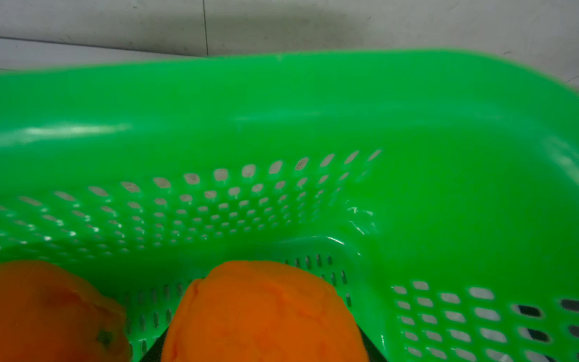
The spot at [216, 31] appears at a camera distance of 6.2 in.
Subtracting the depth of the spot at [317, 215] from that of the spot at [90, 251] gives -1.3 in.
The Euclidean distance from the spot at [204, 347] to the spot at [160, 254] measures 2.6 in.
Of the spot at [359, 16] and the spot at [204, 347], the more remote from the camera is the spot at [359, 16].
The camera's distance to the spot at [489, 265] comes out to 3.6 in.
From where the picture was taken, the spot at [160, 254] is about 4.3 in away.
